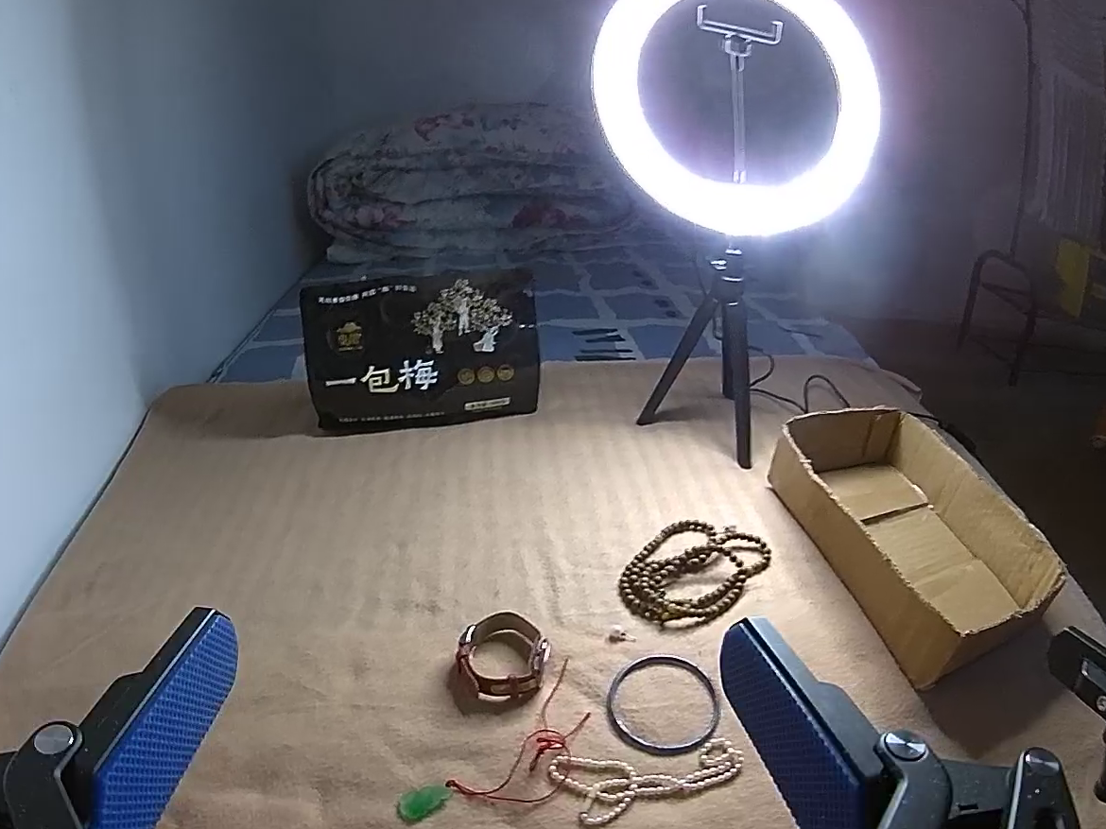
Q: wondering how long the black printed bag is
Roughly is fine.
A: ~23 cm
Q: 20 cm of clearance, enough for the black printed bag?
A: yes
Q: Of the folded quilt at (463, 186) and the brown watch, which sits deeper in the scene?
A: the folded quilt
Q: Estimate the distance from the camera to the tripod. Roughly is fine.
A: ~48 cm
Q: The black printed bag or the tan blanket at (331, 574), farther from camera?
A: the black printed bag
